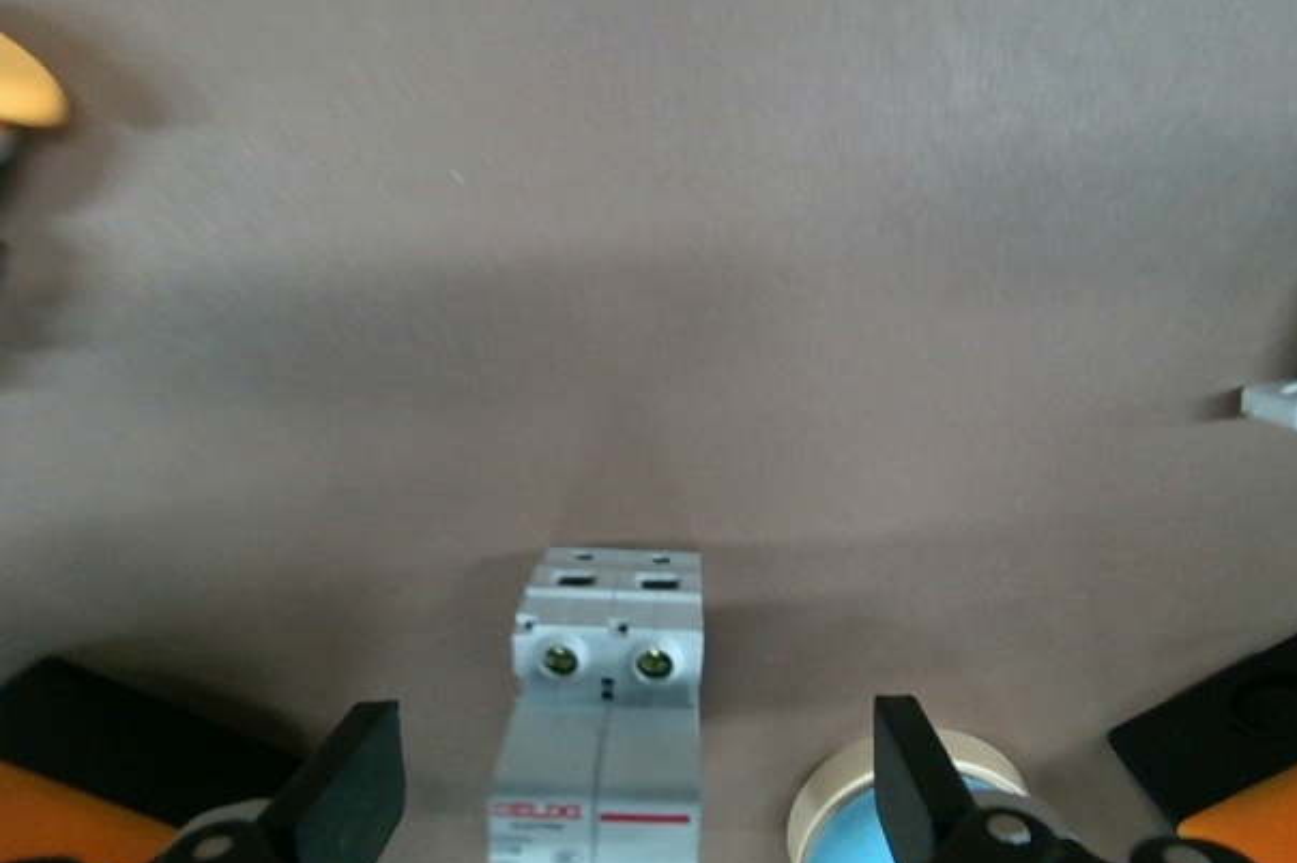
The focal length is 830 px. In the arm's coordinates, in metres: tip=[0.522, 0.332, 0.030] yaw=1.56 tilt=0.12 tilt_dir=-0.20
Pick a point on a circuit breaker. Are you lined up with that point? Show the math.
Circuit breaker: pixel (604, 754)
Where the gripper would land: (637, 715)
Offset right in the image ≈ -0.004 m
Offset up in the image ≈ 0.004 m
Image right, in the arm's axes = (cos(yaw), sin(yaw)) = (cos(1.56), sin(1.56)) = (0.011, 1.000)
Image up, in the arm's axes = (-sin(yaw), cos(yaw)) = (-1.000, 0.011)
Move = offset right × image right + offset up × image up = -0.004 × (0.011, 1.000) + 0.004 × (-1.000, 0.011) = (-0.004, -0.004) m
Goal = tip + move = (0.522, 0.332) + (-0.004, -0.004) = (0.518, 0.328) m
Distance to move = √((-0.004)² + (-0.004)²) = 0.006 m
Lined up (within 0.02 m)? 0.006 < 0.02, so yes
